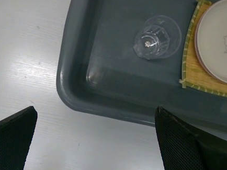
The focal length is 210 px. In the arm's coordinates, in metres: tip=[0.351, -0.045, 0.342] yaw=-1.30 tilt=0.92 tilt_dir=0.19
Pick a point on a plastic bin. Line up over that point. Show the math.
Plastic bin: at (71, 58)
Going straight down, the gripper lands at: (86, 99)
Offset right in the picture ≈ -0.024 m
Offset up in the picture ≈ 0.067 m
Picture right, in the arm's axes = (cos(yaw), sin(yaw)) = (cos(-1.30), sin(-1.30)) = (0.267, -0.964)
Picture up, in the arm's axes = (-sin(yaw), cos(yaw)) = (0.964, 0.267)
Move = offset right × picture right + offset up × picture up = -0.024 × (0.267, -0.964) + 0.067 × (0.964, 0.267) = (0.058, 0.041) m
Target = tip + move = (0.351, -0.045) + (0.058, 0.041) = (0.409, -0.004) m
Length of the move = √(0.058² + 0.041²) = 0.071 m
Lined up before moving (within 0.02 m)? 0.071 ≥ 0.02, so no
